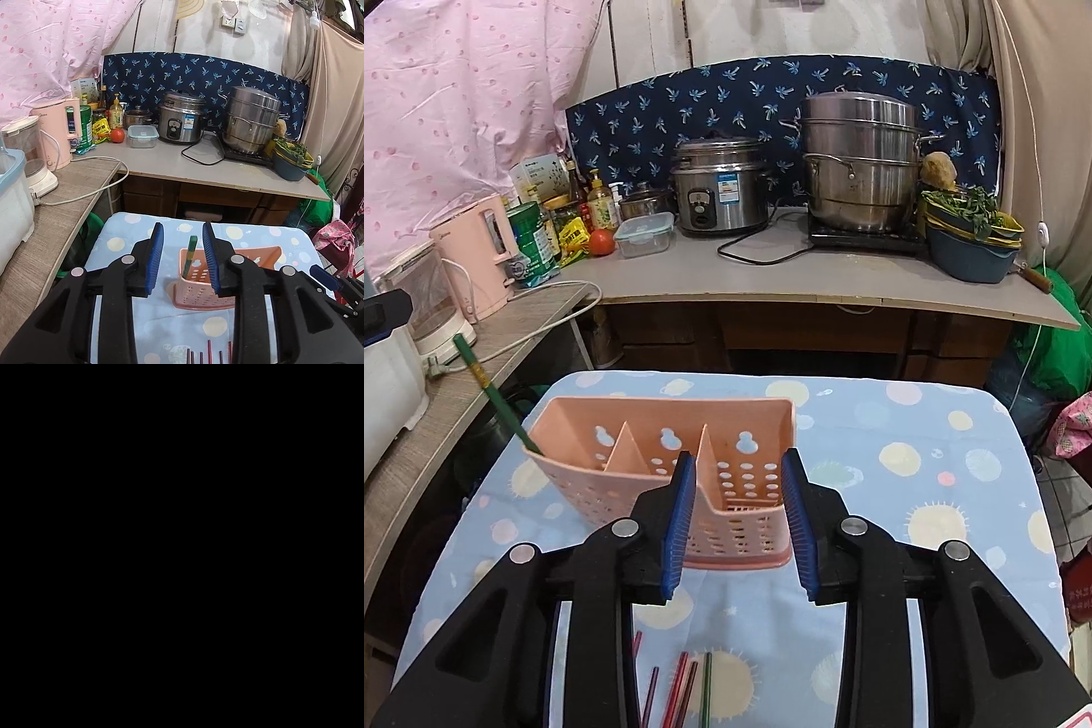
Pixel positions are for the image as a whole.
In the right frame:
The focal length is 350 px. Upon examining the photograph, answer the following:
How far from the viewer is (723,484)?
283 mm

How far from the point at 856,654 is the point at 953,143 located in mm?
1168

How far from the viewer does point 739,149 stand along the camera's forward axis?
0.742m

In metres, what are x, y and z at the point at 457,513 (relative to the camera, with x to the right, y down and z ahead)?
(-0.559, 0.297, 0.501)

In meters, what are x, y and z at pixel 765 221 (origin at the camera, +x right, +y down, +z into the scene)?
(0.102, -0.391, 0.895)

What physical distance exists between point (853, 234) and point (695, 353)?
478 millimetres

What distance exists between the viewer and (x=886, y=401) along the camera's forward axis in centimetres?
39.9

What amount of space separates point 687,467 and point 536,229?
846mm

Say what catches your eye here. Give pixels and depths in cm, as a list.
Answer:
- single green chopstick [493, 395]: 18.5 cm
- pink utensil caddy [645, 442]: 26.5 cm

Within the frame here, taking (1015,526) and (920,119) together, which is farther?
(920,119)

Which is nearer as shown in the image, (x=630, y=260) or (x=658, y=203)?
(x=630, y=260)

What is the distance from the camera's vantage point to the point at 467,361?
16.6cm

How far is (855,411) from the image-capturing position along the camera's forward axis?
0.395 metres

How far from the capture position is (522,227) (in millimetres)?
681

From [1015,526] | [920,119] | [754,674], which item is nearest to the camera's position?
[754,674]

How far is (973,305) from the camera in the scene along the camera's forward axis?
0.520 m

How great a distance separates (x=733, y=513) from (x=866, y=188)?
0.693 m

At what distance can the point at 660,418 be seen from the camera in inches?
9.75
